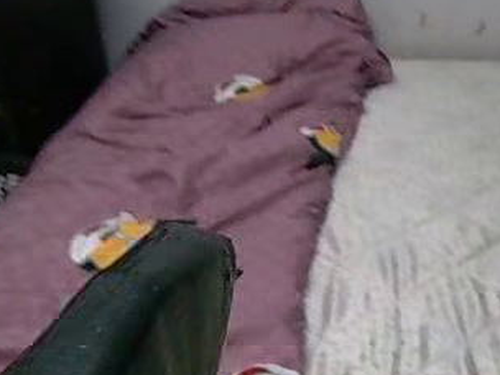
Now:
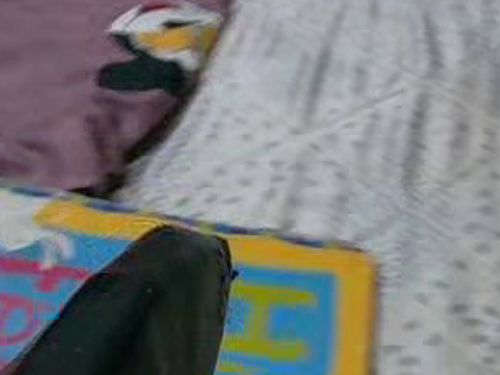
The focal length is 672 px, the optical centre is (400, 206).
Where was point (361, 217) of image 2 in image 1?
out of view
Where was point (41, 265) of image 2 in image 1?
out of view
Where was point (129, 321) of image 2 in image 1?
on the gripper
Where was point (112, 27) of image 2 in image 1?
out of view
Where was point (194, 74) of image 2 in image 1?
out of view
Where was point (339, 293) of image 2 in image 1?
out of view
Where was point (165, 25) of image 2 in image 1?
out of view
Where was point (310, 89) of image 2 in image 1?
out of view
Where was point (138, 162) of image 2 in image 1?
out of view
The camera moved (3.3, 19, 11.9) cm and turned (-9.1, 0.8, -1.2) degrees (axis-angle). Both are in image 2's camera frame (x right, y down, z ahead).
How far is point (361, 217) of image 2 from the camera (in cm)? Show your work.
Match in image 1: out of view, so can't triangulate
Estimated depth ≈ 34.4 cm
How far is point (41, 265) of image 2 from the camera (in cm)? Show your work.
Match in image 1: out of view, so can't triangulate
Estimated depth ≈ 26.8 cm
